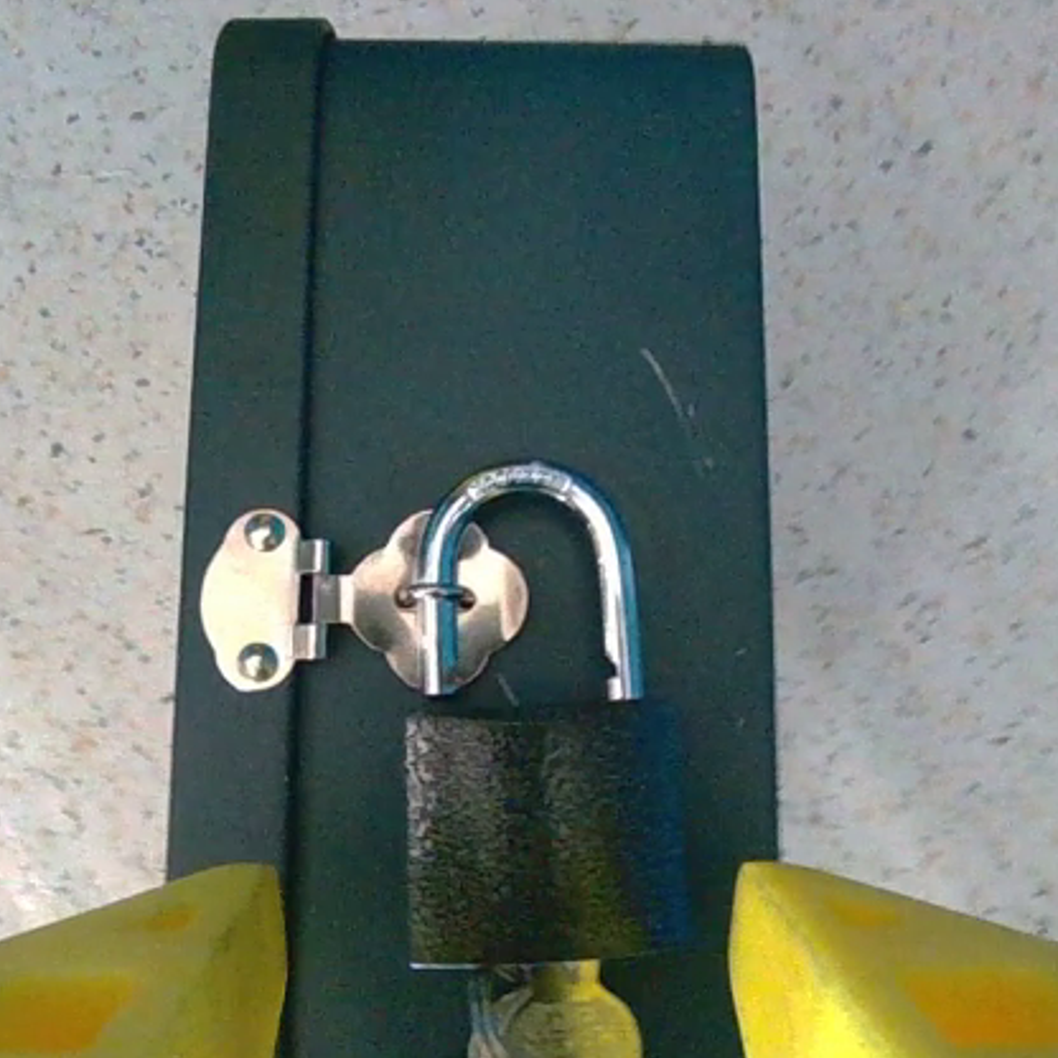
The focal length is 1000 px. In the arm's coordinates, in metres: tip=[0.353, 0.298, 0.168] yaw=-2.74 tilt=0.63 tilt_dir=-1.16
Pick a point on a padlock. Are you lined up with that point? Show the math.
Padlock: pixel (548, 850)
Spot straight below the gripper: (507, 886)
Gap right in the picture ≈ 0.004 m
Gap up in the picture ≈ 0.005 m
Picture right, in the arm's axes = (cos(yaw), sin(yaw)) = (cos(-2.74), sin(-2.74)) = (-0.920, -0.391)
Picture up, in the arm's axes = (-sin(yaw), cos(yaw)) = (0.391, -0.920)
Move = gap right × picture right + gap up × picture up = 0.004 × (-0.920, -0.391) + 0.005 × (0.391, -0.920) = (-0.002, -0.006) m
Goal = tip + move = (0.353, 0.298) + (-0.002, -0.006) = (0.351, 0.292) m
Length of the move = √((-0.002)² + (-0.006)²) = 0.006 m
Lined up (within 0.02 m)? 0.006 < 0.02, so yes
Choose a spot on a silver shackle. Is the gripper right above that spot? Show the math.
Silver shackle: pixel (433, 591)
Spot straight below the gripper: (507, 886)
Gap right in the picture ≈ -0.008 m
Gap up in the picture ≈ 0.034 m
Picture right, in the arm's axes = (cos(yaw), sin(yaw)) = (cos(-2.74), sin(-2.74)) = (-0.920, -0.391)
Picture up, in the arm's axes = (-sin(yaw), cos(yaw)) = (0.391, -0.920)
Move = gap right × picture right + gap up × picture up = -0.008 × (-0.920, -0.391) + 0.034 × (0.391, -0.920) = (0.021, -0.028) m
Goal = tip + move = (0.353, 0.298) + (0.021, -0.028) = (0.374, 0.270) m
Length of the move = √(0.021² + (-0.028)²) = 0.035 m
Lined up (within 0.02 m)? 0.035 ≥ 0.02, so no
